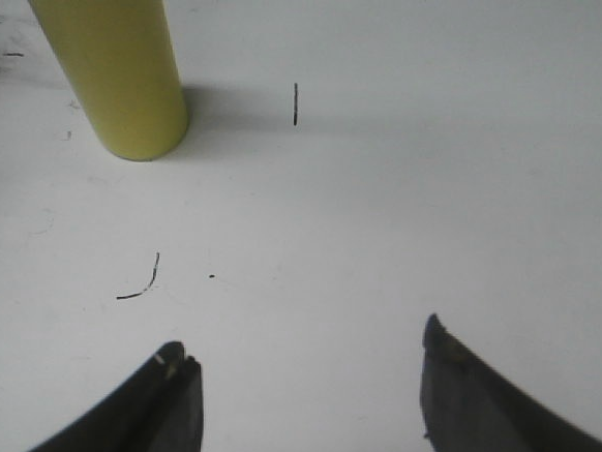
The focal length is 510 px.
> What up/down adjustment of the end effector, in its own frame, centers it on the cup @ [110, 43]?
The gripper should go 7.1 cm up.
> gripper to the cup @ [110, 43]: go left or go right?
Should be left.
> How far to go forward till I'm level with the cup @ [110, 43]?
16.9 cm ahead.
